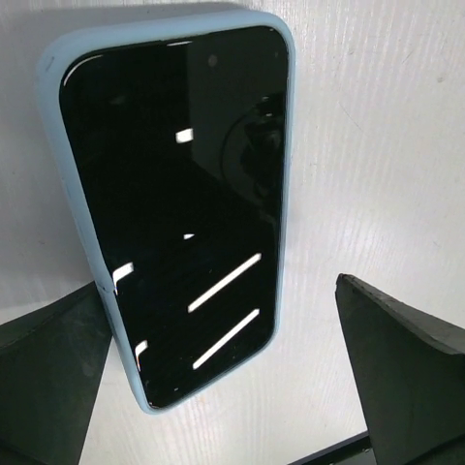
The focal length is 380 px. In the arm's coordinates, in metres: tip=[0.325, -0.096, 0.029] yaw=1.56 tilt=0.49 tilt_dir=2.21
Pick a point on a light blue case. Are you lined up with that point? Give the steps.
Light blue case: pixel (77, 44)
Going straight down, the gripper lands at: (226, 282)
Offset right in the picture ≈ -0.037 m
Offset up in the picture ≈ 0.087 m
Picture right, in the arm's axes = (cos(yaw), sin(yaw)) = (cos(1.56), sin(1.56)) = (0.011, 1.000)
Picture up, in the arm's axes = (-sin(yaw), cos(yaw)) = (-1.000, 0.011)
Move = offset right × picture right + offset up × picture up = -0.037 × (0.011, 1.000) + 0.087 × (-1.000, 0.011) = (-0.087, -0.036) m
Target = tip + move = (0.325, -0.096) + (-0.087, -0.036) = (0.238, -0.132) m
Length of the move = √((-0.087)² + (-0.036)²) = 0.094 m
Lined up (within 0.02 m)? 0.094 ≥ 0.02, so no
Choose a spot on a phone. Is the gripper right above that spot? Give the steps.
Phone: pixel (167, 111)
Going straight down, the gripper lands at: (226, 282)
Offset right in the picture ≈ -0.018 m
Offset up in the picture ≈ 0.069 m
Picture right, in the arm's axes = (cos(yaw), sin(yaw)) = (cos(1.56), sin(1.56)) = (0.011, 1.000)
Picture up, in the arm's axes = (-sin(yaw), cos(yaw)) = (-1.000, 0.011)
Move = offset right × picture right + offset up × picture up = -0.018 × (0.011, 1.000) + 0.069 × (-1.000, 0.011) = (-0.069, -0.017) m
Target = tip + move = (0.325, -0.096) + (-0.069, -0.017) = (0.256, -0.113) m
Length of the move = √((-0.069)² + (-0.017)²) = 0.071 m
Lined up (within 0.02 m)? 0.071 ≥ 0.02, so no
